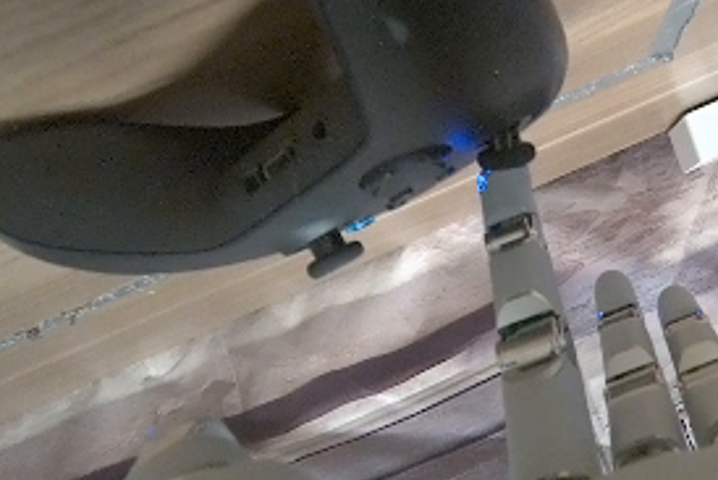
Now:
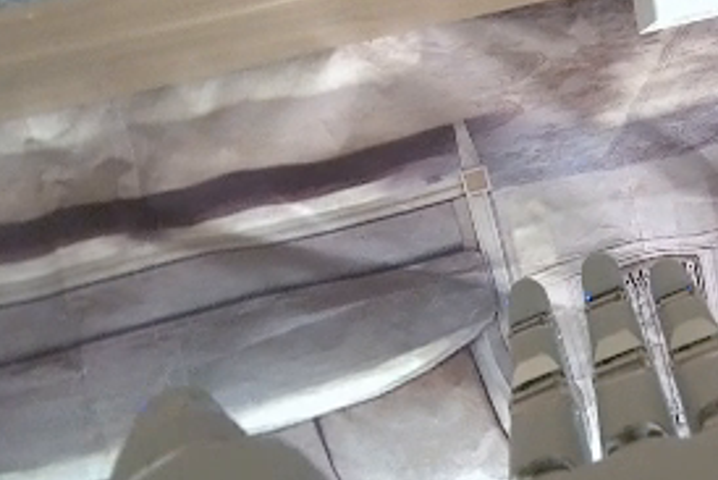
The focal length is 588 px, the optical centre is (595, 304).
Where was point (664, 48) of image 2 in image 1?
[709, 180]
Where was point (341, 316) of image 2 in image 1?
out of view
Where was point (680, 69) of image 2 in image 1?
out of view
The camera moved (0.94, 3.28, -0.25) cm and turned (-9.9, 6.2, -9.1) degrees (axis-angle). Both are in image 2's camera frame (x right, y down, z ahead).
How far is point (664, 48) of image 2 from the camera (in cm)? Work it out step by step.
In image 1: (709, 180)
Lens distortion: small, but non-square pixels can throw off triangulation
Depth by eye: about 61.4 cm
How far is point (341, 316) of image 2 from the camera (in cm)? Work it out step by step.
In image 1: out of view, so can't triangulate
Depth by eye: about 59.1 cm
